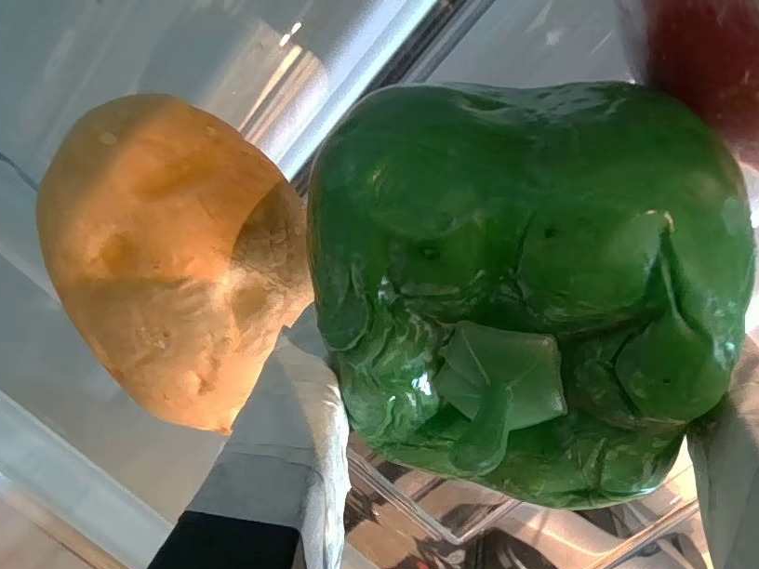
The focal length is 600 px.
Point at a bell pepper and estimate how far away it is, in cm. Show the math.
Location: (532, 280)
Endpoints: (315, 299), (751, 293)
Size in pixels = sqrt((751 - 315)**2 + (299 - 293)**2) = 436 px
Real size ~ 6.4 cm
Depth = focal length * real size / size in pixels = 600 * 6.4 / 436 = 8.8 cm
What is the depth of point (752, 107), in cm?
8.4
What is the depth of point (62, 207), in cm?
12.4
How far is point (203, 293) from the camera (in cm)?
13.0
